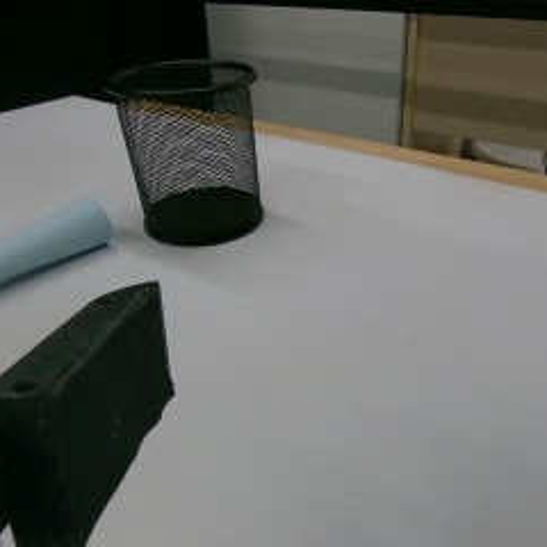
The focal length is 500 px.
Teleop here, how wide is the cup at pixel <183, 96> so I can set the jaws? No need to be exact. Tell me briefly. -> To grasp the cup at pixel <183, 96>, the gripper must open about 7 centimetres.
